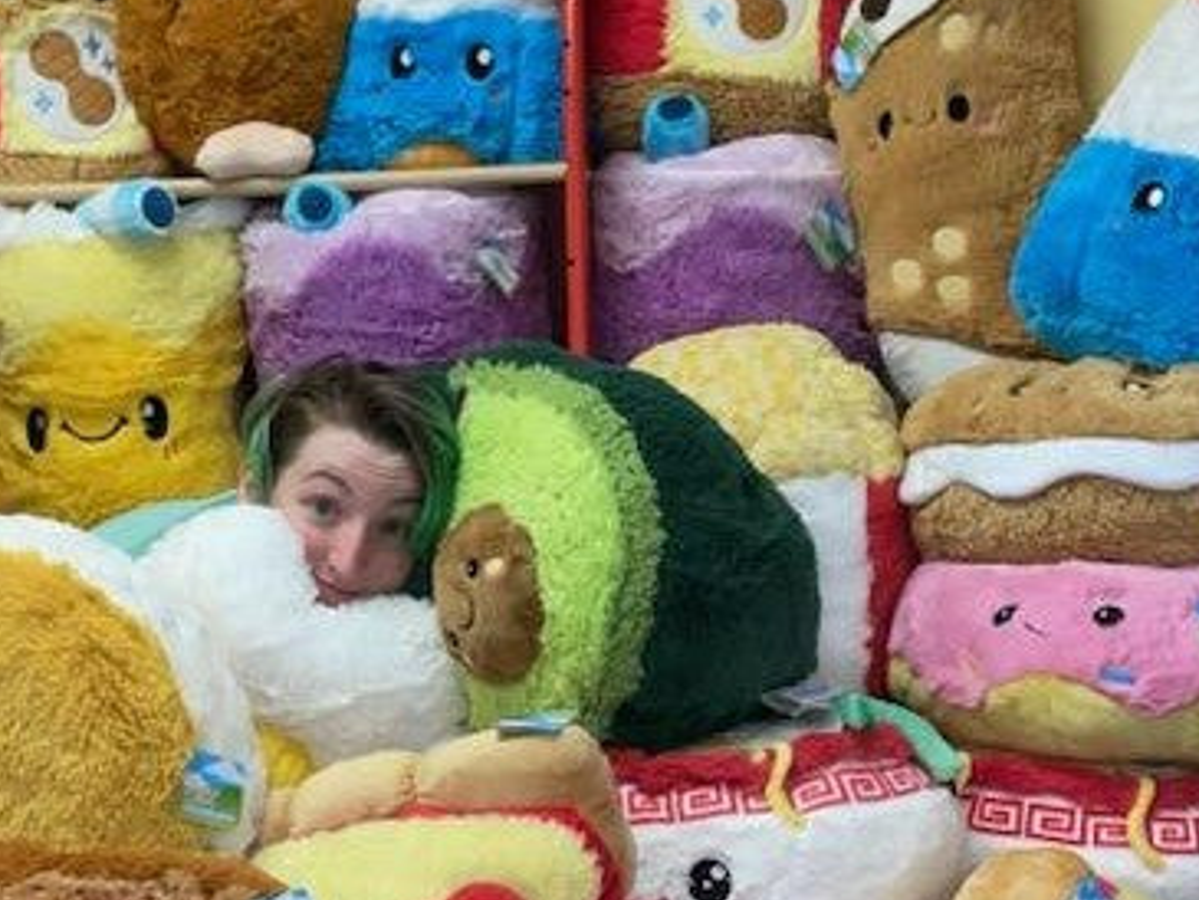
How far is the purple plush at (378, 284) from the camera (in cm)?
250.4
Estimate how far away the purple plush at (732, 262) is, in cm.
251.4
